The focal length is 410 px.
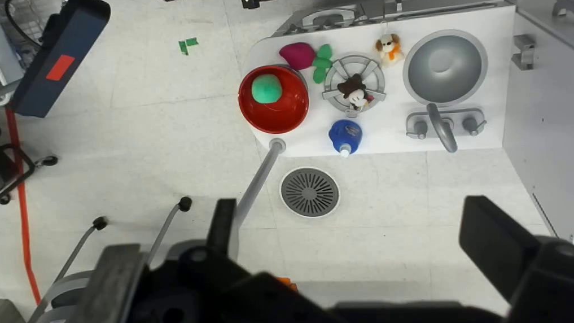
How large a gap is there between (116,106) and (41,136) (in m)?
0.442

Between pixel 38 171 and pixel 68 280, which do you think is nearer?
pixel 68 280

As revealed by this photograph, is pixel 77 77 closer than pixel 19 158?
Yes

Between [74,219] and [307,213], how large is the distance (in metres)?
1.172

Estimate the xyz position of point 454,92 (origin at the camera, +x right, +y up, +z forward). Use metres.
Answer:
(0.360, 0.148, 0.906)

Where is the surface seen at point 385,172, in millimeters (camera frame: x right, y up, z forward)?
(369, -42, 1559)

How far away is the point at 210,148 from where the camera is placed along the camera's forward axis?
5.441 feet

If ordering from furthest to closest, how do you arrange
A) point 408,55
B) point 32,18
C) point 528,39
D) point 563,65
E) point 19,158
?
point 19,158 → point 32,18 → point 408,55 → point 528,39 → point 563,65

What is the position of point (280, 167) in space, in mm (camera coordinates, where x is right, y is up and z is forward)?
(-27, -24, 1645)

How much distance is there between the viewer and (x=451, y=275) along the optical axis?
1733mm

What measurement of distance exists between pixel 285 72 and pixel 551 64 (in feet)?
1.607

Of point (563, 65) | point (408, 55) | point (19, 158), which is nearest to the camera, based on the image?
point (563, 65)

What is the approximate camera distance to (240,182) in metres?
1.706

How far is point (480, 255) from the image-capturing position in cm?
15.1

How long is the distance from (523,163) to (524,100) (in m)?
0.118

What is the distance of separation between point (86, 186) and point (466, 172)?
1625 millimetres

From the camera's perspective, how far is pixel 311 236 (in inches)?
70.31

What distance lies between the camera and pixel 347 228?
172.7 cm

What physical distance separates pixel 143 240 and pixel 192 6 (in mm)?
1152

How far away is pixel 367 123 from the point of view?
38.67 inches

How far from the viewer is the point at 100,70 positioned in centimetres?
158.8

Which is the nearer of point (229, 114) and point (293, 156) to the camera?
point (293, 156)

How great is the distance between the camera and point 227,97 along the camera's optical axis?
1534mm
